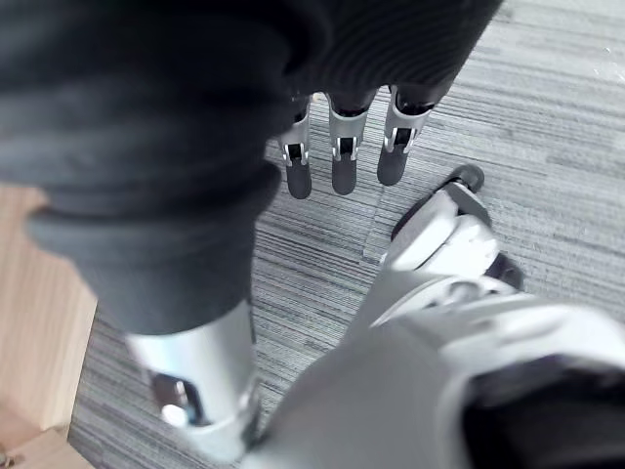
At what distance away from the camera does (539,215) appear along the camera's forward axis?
506 mm

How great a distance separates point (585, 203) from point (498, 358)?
575mm

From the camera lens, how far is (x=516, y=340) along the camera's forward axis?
102 millimetres

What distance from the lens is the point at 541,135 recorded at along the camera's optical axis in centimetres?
50.2

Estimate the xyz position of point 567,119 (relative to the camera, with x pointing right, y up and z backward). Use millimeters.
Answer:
(445, 213, -491)

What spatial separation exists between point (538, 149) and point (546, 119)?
0.170 ft

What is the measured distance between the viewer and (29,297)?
73.8 centimetres

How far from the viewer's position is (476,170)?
51.8 cm

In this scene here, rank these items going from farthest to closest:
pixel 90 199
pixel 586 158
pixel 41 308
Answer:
pixel 41 308 > pixel 586 158 > pixel 90 199

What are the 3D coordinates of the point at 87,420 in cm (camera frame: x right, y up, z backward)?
(-57.8, -46.6, -79.0)

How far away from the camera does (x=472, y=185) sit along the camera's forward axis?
0.511 meters

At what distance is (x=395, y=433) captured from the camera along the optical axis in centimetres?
8.1

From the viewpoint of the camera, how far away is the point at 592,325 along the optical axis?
0.343ft

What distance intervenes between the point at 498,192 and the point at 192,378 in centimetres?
59.9

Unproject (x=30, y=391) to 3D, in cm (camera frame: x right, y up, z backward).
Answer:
(-69.9, -37.2, -75.1)

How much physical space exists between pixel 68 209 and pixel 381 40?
68mm

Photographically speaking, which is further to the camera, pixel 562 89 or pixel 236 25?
pixel 562 89

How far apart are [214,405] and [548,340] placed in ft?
0.362

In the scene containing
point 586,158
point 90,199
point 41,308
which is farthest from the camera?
point 41,308

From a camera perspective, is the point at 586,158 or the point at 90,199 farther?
the point at 586,158

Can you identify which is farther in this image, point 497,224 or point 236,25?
point 497,224

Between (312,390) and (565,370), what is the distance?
0.084 meters

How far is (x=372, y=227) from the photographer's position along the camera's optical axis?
0.578 meters
